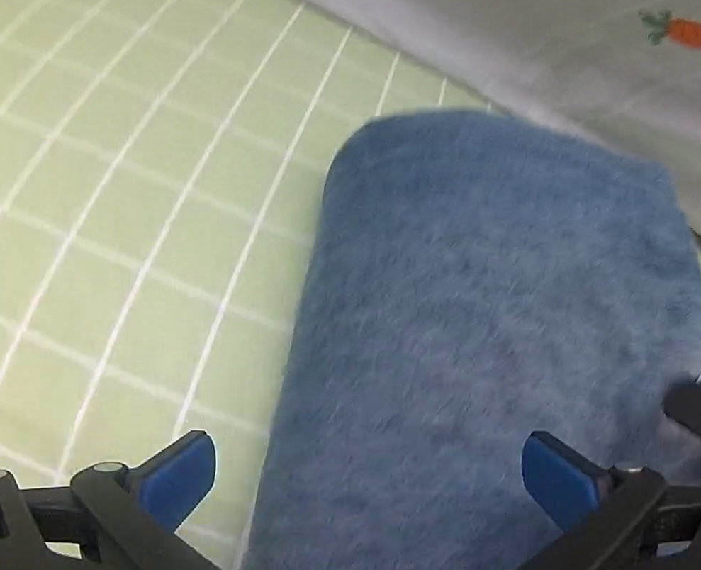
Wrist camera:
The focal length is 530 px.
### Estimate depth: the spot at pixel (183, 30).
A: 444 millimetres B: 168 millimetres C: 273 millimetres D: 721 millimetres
C: 273 millimetres

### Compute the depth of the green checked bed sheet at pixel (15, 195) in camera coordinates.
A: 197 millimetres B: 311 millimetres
A: 197 millimetres

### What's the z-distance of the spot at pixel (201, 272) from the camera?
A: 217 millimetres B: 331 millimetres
A: 217 millimetres

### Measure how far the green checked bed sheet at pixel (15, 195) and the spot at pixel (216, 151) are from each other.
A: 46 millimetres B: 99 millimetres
B: 99 millimetres

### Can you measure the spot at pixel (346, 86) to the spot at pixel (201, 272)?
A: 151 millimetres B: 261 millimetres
A: 151 millimetres

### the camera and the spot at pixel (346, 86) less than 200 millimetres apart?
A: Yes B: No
B: No

